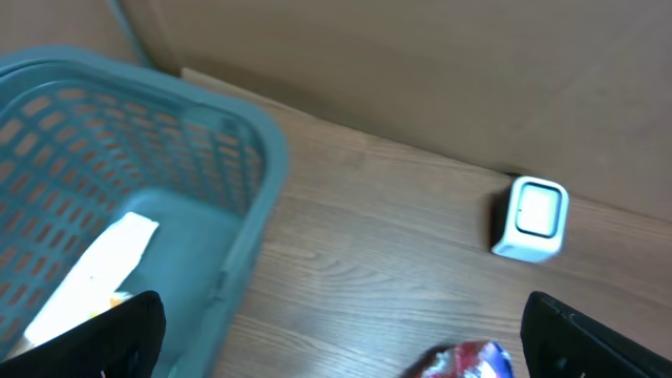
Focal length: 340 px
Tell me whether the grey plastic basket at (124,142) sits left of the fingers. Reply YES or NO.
YES
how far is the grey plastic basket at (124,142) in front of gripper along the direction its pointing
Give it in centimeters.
34.8 centimeters
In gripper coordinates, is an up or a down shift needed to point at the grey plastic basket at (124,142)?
down
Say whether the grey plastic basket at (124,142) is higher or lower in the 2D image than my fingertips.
higher
